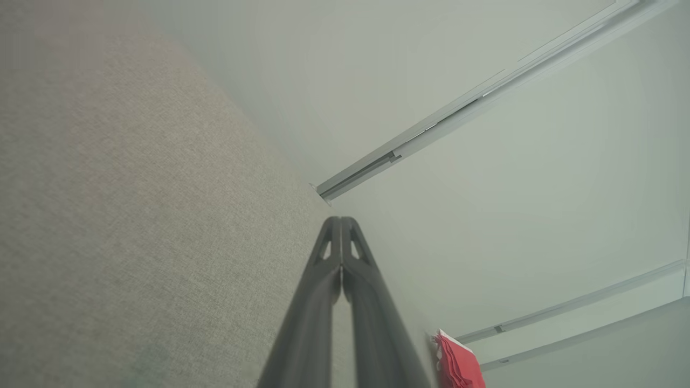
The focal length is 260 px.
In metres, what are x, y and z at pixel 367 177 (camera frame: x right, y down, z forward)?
(0.067, -0.085, 0.799)

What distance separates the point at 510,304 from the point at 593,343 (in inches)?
14.85

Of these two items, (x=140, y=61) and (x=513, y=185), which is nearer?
(x=140, y=61)

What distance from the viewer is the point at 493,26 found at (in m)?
0.582

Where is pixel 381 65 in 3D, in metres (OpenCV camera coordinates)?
(0.085, -0.334, 0.625)

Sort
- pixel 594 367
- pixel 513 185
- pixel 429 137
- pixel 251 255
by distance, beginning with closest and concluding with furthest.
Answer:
1. pixel 251 255
2. pixel 429 137
3. pixel 513 185
4. pixel 594 367

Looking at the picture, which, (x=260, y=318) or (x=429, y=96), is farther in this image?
(x=429, y=96)

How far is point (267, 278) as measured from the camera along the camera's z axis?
0.243 metres

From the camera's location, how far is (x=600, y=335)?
1049mm

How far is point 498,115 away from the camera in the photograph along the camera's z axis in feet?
2.293

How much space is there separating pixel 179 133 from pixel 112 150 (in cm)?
6.9

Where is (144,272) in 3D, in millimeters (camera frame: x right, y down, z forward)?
(-124, 42, 159)

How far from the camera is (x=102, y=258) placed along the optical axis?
143mm

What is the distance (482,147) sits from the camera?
29.38 inches

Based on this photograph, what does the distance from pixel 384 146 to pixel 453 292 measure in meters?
0.706

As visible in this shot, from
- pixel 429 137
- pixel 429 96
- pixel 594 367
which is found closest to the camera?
pixel 429 96

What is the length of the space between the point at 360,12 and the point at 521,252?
93.7 centimetres

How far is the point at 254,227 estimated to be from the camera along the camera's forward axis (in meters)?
0.262

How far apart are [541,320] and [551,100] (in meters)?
1.004

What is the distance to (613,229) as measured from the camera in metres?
0.896

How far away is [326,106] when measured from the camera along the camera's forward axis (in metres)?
0.675

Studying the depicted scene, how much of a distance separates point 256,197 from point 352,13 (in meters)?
0.506
